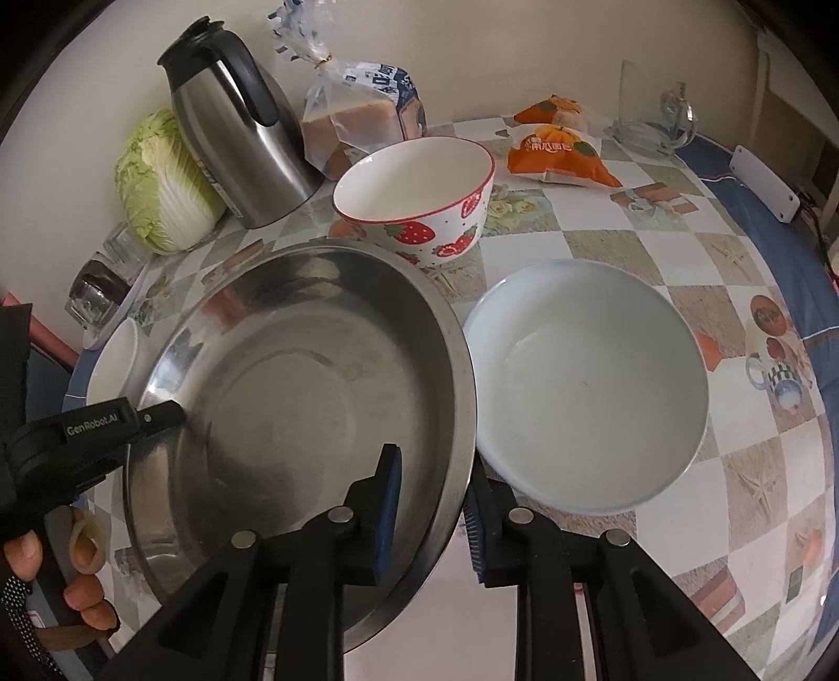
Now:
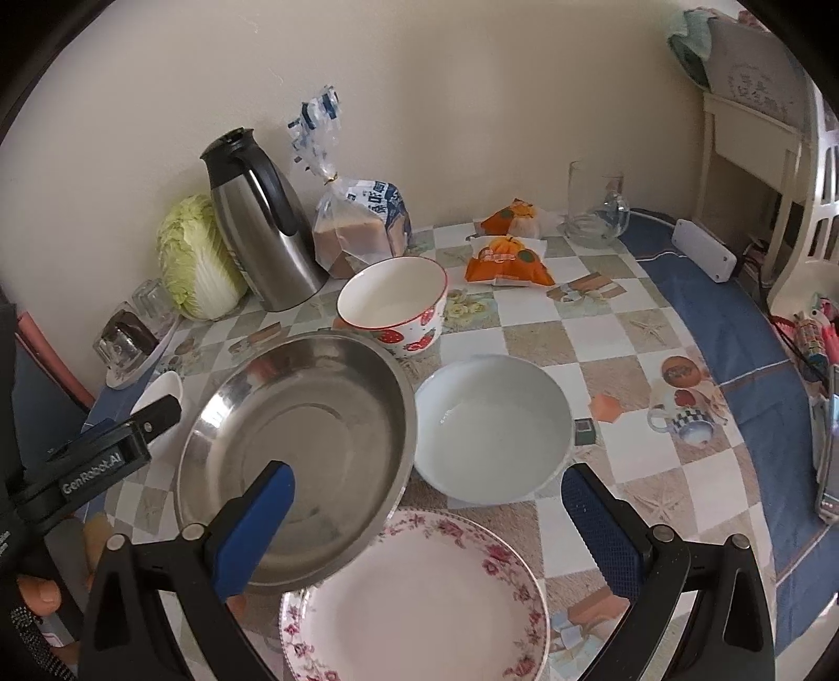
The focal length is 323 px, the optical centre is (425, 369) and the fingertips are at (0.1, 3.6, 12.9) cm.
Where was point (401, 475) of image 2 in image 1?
[460, 463]
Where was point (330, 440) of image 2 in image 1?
[322, 401]
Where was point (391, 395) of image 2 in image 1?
[409, 328]
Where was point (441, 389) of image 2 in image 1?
[505, 309]
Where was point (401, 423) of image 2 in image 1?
[436, 371]
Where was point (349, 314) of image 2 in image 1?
[353, 206]
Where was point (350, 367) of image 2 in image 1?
[346, 291]
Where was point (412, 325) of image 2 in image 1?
[448, 216]
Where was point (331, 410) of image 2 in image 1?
[321, 358]
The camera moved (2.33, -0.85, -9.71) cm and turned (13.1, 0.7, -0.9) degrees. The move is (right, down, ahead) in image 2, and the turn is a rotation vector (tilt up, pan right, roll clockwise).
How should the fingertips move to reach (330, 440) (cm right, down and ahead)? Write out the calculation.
Match in image 1: (322, 401)
Lens distortion: too large to triangulate
Depth by eye ≈ 25.4 cm
Right of the camera ≈ -7.9 cm
Down from the camera ≈ 5.9 cm
Offset = (right, down, depth) - fingertips = (-7.9, 5.9, 25.4) - (0.1, 3.6, 12.9) = (-8.0, 2.3, 12.5) cm
Between the fingers? no
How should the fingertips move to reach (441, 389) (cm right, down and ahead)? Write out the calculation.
Match in image 1: (505, 309)
Lens distortion: small
Corrected for the turn = (505, 309) rotated by (-13.1, -0.7, 0.9) degrees = (500, 385)
Disparity in x = 500 - 441 = 59 px
Pixels from centre = 500 - 425 = 75 px
Depth = (focal length · move right - pixels from centre · move ahead) / disparity = (323 · 2.33 - 75 · (-9.71)) / 59 = (752.59 - (-728.25)) / 59 = 1480.84 / 59 = 25.1 cm
Right of the camera = (x - centre x) · depth / focal length = (441 - 425) · 25.1 / 323 = 1.2 cm
Down from the camera = (y - centre y) · depth / focal length = (389 - 369) · 25.1 / 323 = 1.6 cm
Offset = (right, down, depth) - fingertips = (1.2, 1.6, 25.1) - (0.1, 3.6, 12.9) = (1.1, -2.0, 12.2) cm
Between the fingers? no
